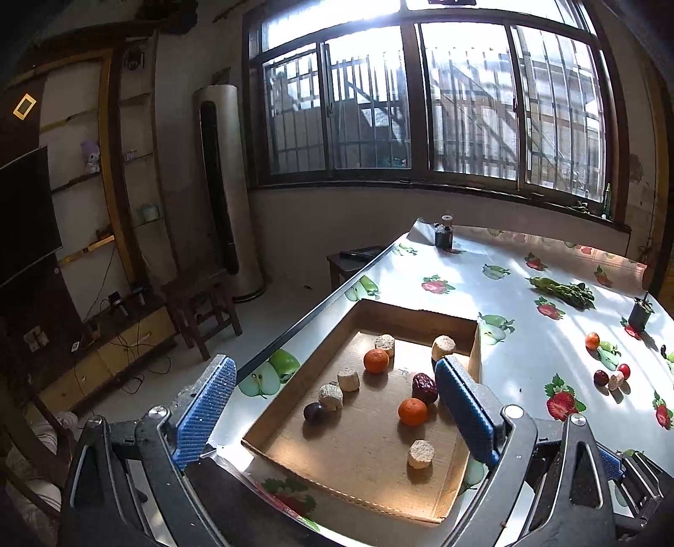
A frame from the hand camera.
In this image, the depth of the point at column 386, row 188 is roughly five feet.
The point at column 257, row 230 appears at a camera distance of seven feet.
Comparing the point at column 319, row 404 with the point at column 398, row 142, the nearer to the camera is the point at column 319, row 404.
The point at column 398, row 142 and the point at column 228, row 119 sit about four feet from each other.
